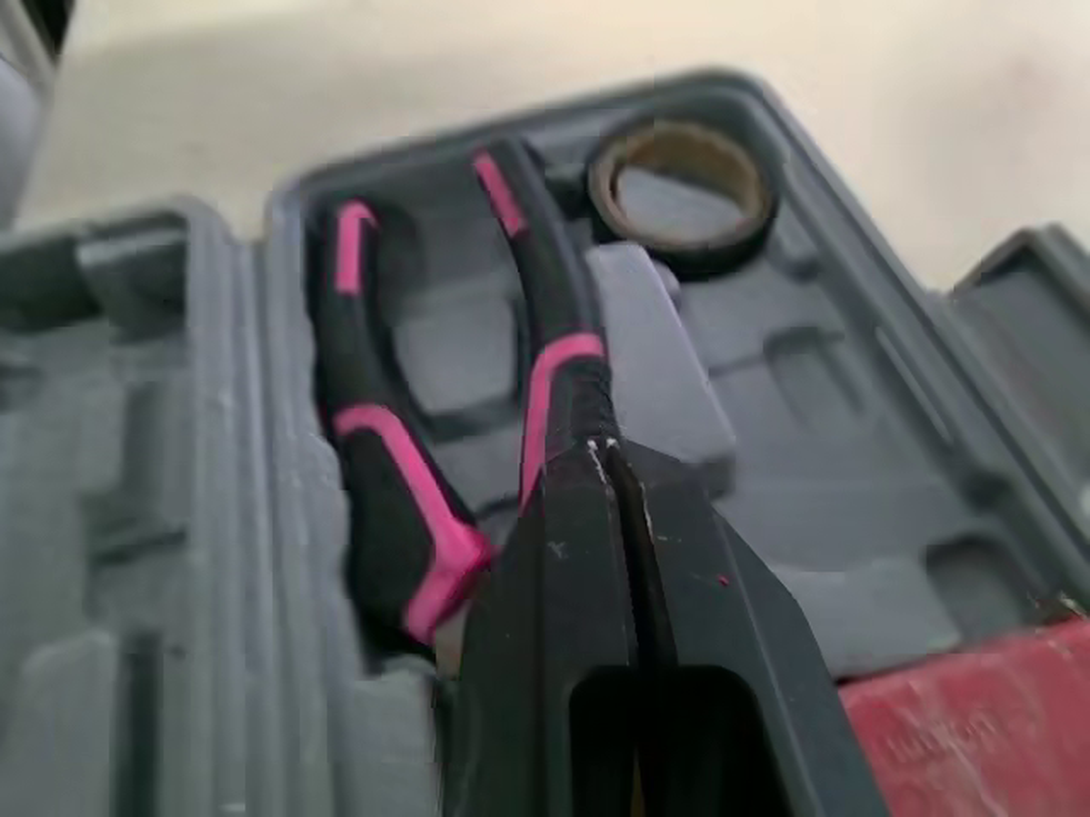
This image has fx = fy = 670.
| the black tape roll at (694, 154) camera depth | 15.1 centimeters |
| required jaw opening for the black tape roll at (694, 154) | 4.3 centimeters |
